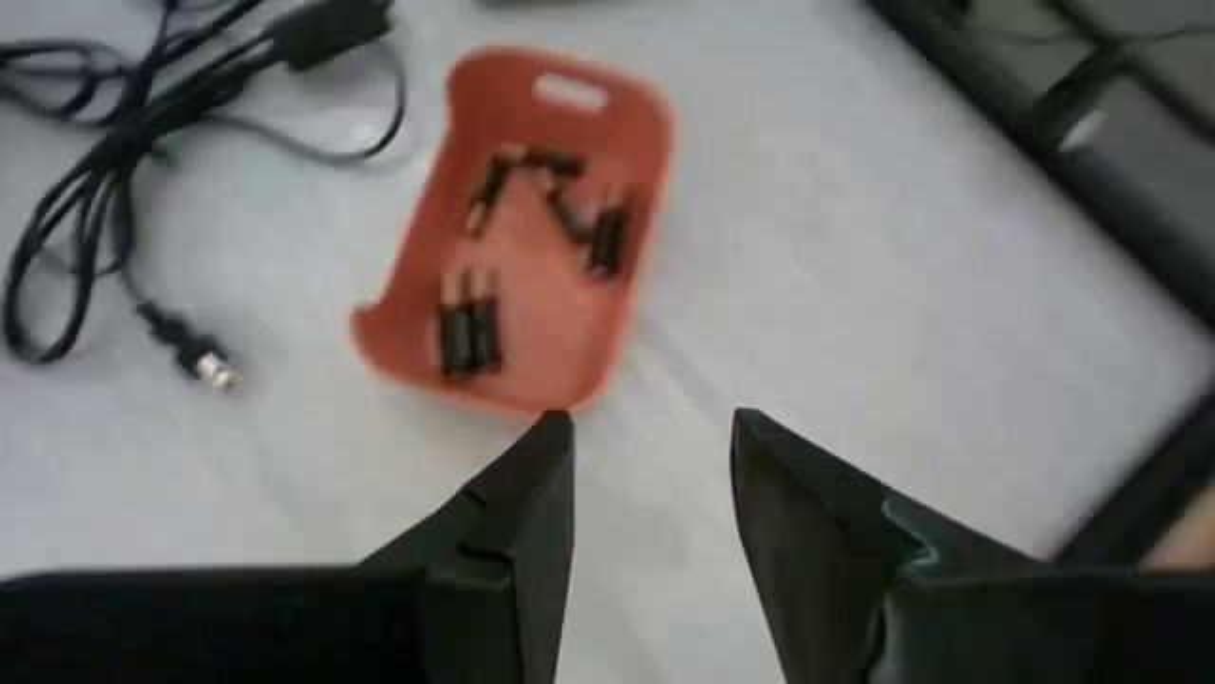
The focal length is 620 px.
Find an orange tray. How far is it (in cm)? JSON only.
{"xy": [523, 227], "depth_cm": 31.0}
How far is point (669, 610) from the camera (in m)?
0.273
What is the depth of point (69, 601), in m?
0.035
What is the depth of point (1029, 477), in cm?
29.7
